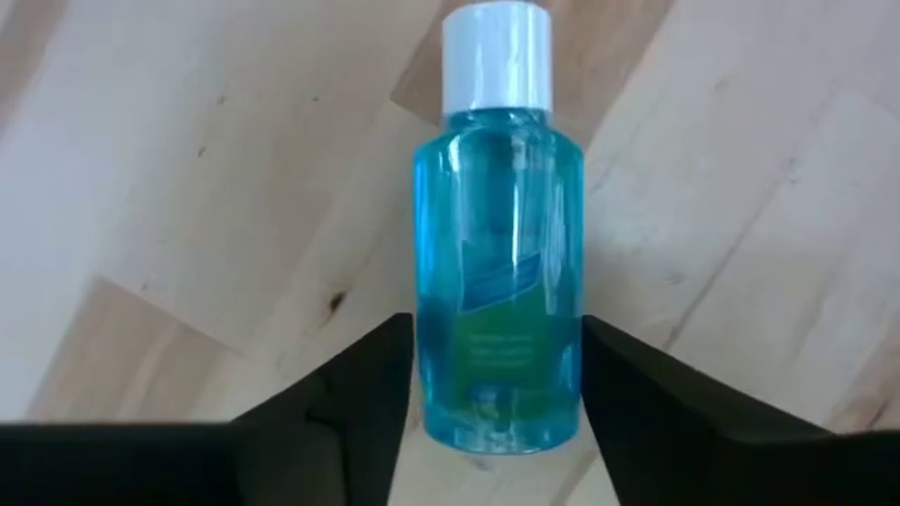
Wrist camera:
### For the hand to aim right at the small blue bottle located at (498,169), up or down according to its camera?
up

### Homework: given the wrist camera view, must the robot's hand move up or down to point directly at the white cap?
up

